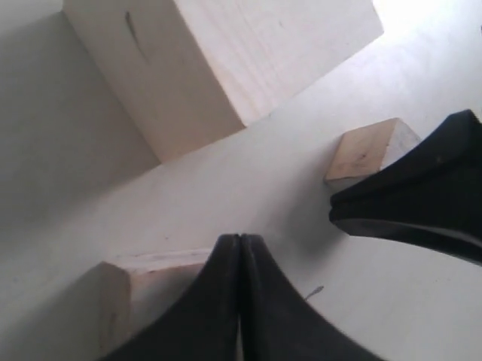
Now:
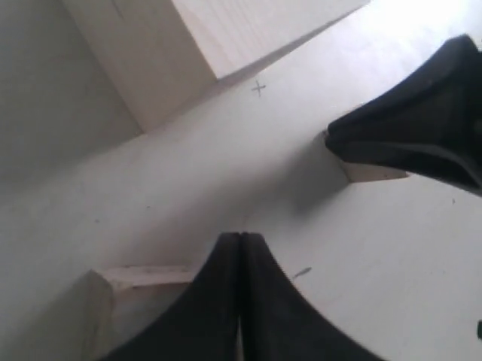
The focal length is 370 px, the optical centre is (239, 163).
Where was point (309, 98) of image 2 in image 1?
[316, 118]
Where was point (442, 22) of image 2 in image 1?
[442, 30]
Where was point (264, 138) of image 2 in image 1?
[275, 162]
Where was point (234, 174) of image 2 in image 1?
[247, 201]
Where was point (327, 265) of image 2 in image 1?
[339, 282]
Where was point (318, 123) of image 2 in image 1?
[326, 142]
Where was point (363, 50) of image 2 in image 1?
[366, 65]
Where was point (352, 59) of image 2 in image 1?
[356, 74]
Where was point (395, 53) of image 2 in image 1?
[398, 64]
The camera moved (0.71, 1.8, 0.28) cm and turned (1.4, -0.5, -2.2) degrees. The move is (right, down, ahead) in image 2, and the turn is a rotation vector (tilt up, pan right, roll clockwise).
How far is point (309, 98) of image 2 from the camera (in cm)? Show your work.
Same point in image 1: (316, 118)
Lens distortion: small
With the camera's turn undone = (316, 118) rotated by (-1.4, 0.5, 2.2) degrees = (321, 130)
Disparity in y = 130 - 98 = 32 px
Pixels from centre = 130 - 163 = -33 px
Depth = (focal length · move down - pixels from centre · move ahead) / disparity = (370 · 1.8 - (-33) · 0.28) / 32 = (666 - (-9.24)) / 32 = 675.24 / 32 = 21.1 cm
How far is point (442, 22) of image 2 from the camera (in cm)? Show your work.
Same point in image 1: (442, 30)
Lens distortion: small
With the camera's turn undone = (442, 30) rotated by (-1.4, 0.5, 2.2) degrees = (449, 47)
Disparity in y = 47 - 22 = 25 px
Pixels from centre = 47 - 163 = -116 px
Depth = (focal length · move down - pixels from centre · move ahead) / disparity = (370 · 1.8 - (-116) · 0.28) / 25 = (666 - (-32.48)) / 25 = 698.48 / 25 = 27.9 cm
